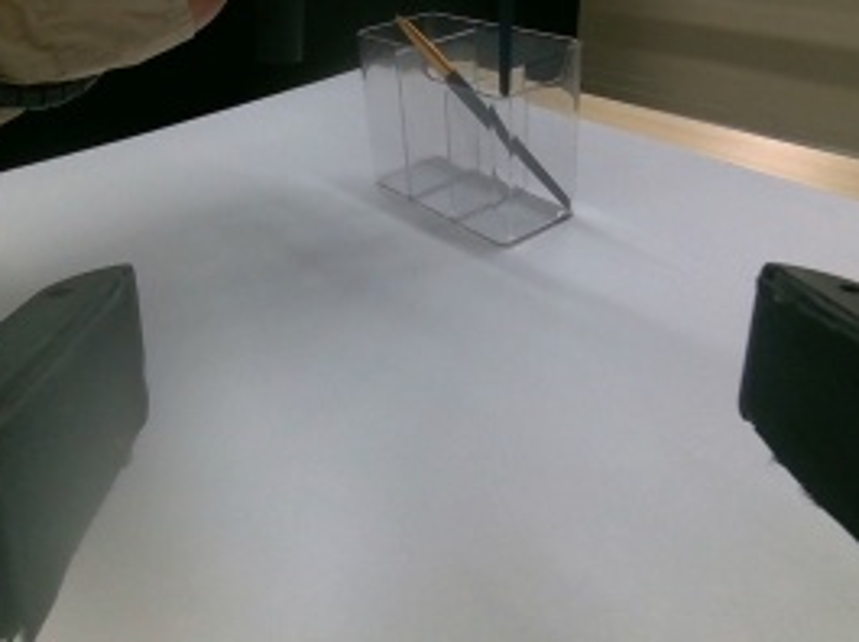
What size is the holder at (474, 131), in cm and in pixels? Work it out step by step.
True span ≈ 13.0 cm
Opposite edges: (470, 17), (470, 231)
Span in pixels = 231 - 17 = 214 px
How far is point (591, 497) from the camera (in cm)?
23.6
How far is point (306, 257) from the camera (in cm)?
39.7
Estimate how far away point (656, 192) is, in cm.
42.1
